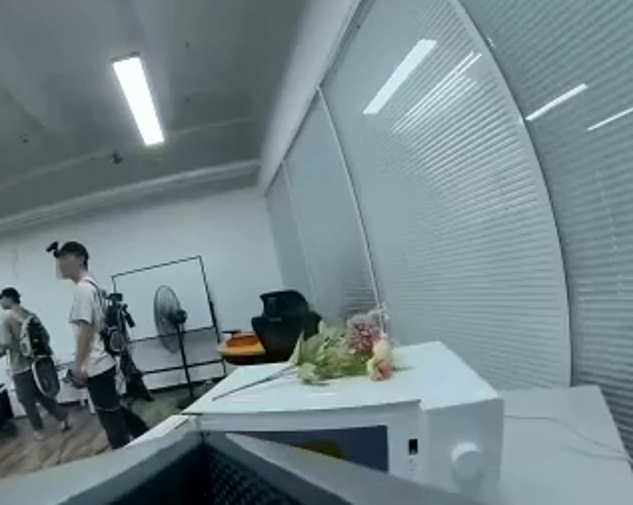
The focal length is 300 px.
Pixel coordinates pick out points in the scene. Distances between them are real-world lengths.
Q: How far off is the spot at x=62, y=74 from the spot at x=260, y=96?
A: 230 cm.
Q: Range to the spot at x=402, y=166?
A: 163 cm.
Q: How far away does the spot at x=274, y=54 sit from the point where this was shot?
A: 268 cm.
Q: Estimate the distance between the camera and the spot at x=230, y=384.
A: 60 cm.
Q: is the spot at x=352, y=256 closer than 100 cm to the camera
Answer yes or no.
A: No.
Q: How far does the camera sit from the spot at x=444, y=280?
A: 152 cm.
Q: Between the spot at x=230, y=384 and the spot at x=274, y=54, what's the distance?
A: 300 cm.
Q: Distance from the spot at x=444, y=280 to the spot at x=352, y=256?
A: 94 cm.
